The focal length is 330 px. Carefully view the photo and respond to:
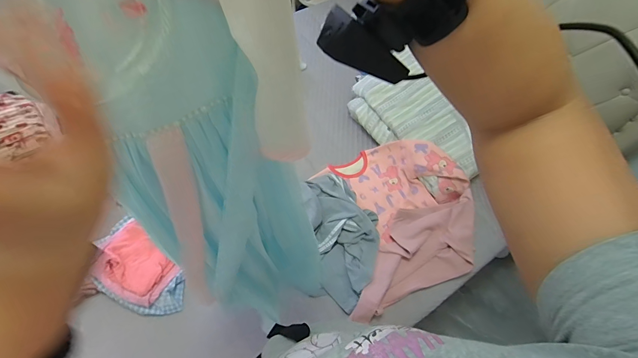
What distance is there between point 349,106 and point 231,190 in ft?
3.271

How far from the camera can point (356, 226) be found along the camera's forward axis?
1.021m

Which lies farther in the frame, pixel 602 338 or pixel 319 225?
pixel 319 225

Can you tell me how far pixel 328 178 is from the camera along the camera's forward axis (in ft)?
3.623

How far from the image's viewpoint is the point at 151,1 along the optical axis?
0.185 metres

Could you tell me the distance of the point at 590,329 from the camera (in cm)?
19.8

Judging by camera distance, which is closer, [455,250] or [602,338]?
[602,338]

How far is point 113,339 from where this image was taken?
0.838 metres

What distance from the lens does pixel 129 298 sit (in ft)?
2.819

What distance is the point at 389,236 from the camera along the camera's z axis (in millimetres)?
1051

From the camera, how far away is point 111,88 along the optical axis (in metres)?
0.216

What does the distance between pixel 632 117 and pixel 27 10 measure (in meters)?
1.580

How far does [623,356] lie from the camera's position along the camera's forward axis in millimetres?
181

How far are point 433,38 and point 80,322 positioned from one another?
40.16 inches

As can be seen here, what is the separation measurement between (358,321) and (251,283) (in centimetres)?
49.1

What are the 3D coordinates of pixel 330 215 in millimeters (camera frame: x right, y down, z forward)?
(37, 115, 1033)

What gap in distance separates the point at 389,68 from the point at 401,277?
0.853m

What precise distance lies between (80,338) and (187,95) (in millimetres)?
882

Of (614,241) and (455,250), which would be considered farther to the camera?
(455,250)

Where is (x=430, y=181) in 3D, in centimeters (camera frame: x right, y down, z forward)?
(38.4, 1.0, 112.5)

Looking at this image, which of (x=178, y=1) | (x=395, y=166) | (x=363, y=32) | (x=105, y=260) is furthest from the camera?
(x=395, y=166)

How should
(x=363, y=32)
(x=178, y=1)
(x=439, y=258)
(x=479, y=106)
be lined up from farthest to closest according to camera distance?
(x=439, y=258), (x=479, y=106), (x=363, y=32), (x=178, y=1)

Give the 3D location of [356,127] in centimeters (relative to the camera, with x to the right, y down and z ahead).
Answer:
(14.6, -20.3, 128.0)
